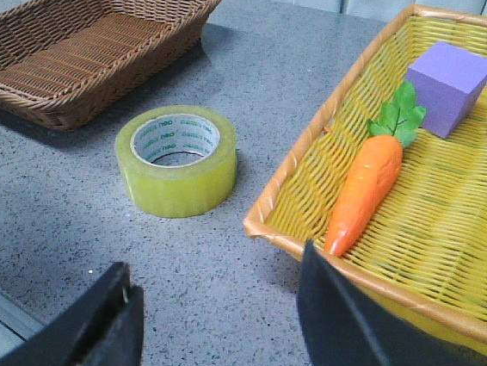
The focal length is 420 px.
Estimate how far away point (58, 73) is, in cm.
56.1
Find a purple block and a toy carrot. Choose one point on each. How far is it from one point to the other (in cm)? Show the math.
Purple block: at (447, 76), depth ≈ 39.9 cm
Toy carrot: at (372, 172), depth ≈ 35.4 cm
Difference across the image ≈ 12.5 cm
Depth difference = 39.9 - 35.4 = 4.5 cm
Total distance = √(difference across the image² + depth difference²) = √(12.5² + 4.5²) = 13.3 cm
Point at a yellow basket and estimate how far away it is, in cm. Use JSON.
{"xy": [419, 258], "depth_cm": 32.9}
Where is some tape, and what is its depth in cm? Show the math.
Position in the image: (189, 188)
Edge pixels: (118, 163), (235, 159)
Size in the image = √((235 - 118)² + (163 - 159)²) = 117 px
Physical size ≈ 10.3 cm
Distance = focal length · physical size / size in the image = 420 · 10.3 / 117 = 37.0 cm
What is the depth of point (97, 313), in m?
0.085
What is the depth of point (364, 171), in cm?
35.6
